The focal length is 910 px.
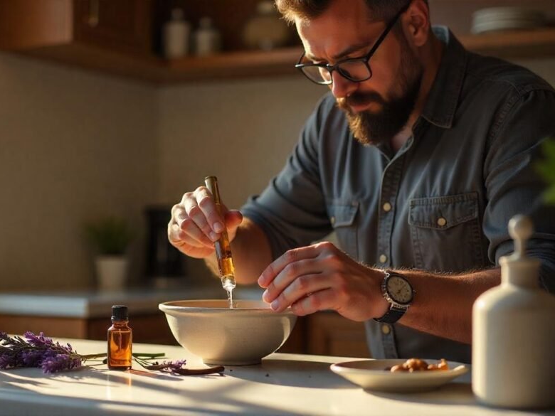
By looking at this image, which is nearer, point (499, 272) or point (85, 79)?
point (499, 272)

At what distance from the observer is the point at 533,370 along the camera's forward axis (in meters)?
1.07

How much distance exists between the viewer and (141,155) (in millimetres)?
4045

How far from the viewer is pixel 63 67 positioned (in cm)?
359

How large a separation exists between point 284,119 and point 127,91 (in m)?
0.70

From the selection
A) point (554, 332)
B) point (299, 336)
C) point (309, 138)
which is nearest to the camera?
point (554, 332)

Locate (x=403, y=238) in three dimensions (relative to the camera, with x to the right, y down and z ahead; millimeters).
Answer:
(278, 67, 2016)

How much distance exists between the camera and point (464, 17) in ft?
11.5

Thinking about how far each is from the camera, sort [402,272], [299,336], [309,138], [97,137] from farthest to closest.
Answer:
[97,137]
[299,336]
[309,138]
[402,272]

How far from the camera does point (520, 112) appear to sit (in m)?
1.80

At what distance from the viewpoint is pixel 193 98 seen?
4.08m

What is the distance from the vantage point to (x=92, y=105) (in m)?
3.74

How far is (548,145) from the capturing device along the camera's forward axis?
86cm

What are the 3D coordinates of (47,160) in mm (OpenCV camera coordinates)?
(-888, -184, 3494)

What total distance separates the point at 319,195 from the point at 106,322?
0.97 meters

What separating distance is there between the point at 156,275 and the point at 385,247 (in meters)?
1.89

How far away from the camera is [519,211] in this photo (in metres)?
1.67

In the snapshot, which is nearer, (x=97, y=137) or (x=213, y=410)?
(x=213, y=410)

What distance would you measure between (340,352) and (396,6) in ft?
4.81

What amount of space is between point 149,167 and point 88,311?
1376 mm

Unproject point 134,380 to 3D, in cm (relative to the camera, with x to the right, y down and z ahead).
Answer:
(-21, 25, 133)

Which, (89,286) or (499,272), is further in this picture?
(89,286)

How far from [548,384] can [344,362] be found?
0.98ft
